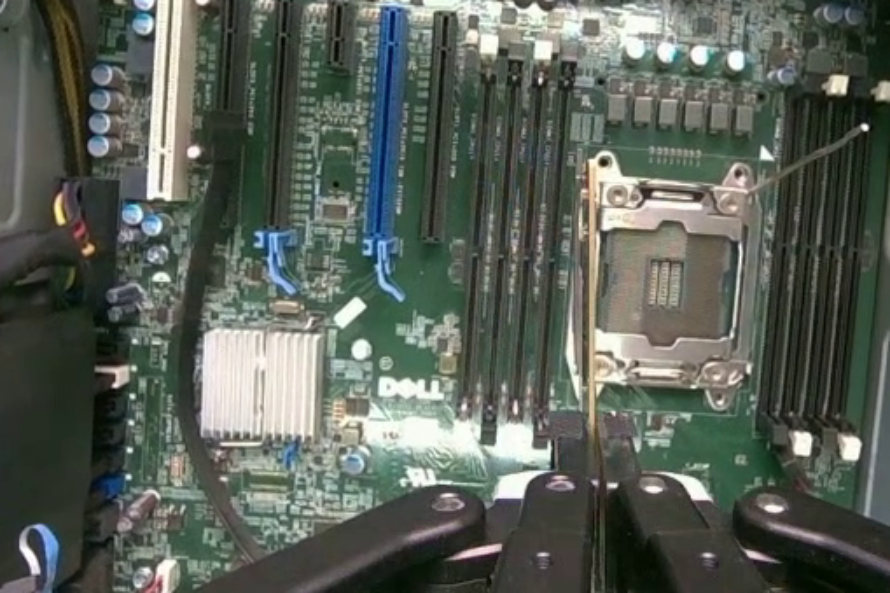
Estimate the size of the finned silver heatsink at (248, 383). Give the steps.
Physical size ≈ 4.5 cm
Opposite edges: (203, 383), (320, 383)
Size in the image = 320 - 203 = 117 px
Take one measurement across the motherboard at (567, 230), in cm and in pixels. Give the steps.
Physical size ≈ 30.4 cm
Opposite edges: (122, 234), (881, 228)
Size in the image = √((881 - 122)² + (234 - 228)²) = 759 px
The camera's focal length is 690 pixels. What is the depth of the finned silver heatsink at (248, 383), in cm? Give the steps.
Depth = focal length × physical size / size in the image = 690 × 4.5 / 117 = 26.5 cm
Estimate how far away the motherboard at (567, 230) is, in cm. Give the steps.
Depth = focal length × physical size / size in the image = 690 × 30.4 / 759 = 27.6 cm
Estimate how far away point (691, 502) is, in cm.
10.5
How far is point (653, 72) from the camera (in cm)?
27.9
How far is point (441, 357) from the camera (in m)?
0.280
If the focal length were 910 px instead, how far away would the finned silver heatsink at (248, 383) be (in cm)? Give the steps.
Depth = focal length × physical size / size in the image = 910 × 4.5 / 117 = 35.0 cm
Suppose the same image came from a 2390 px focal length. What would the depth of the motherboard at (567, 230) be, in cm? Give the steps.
Depth = focal length × physical size / size in the image = 2390 × 30.4 / 759 = 95.7 cm
